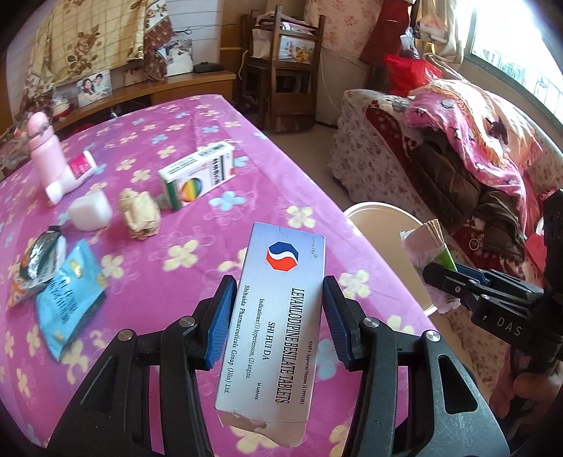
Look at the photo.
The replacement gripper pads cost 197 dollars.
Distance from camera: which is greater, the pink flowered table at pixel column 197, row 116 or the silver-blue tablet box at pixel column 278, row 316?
The pink flowered table.

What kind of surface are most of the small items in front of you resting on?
A table with a pink-purple flowered cover

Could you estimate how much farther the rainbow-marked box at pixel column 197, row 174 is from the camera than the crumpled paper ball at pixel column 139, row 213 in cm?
5.1 cm.

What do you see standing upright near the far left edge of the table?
It is a pink bottle-shaped container.

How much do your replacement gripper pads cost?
197 dollars

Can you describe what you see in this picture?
A black gripper holds a pale box over a flowered table scattered with packets and other small items, while a second gripper on the right holds a crumpled pack near a bin, with a wooden chair and draped furniture behind.

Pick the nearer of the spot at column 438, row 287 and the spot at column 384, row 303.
The spot at column 438, row 287.

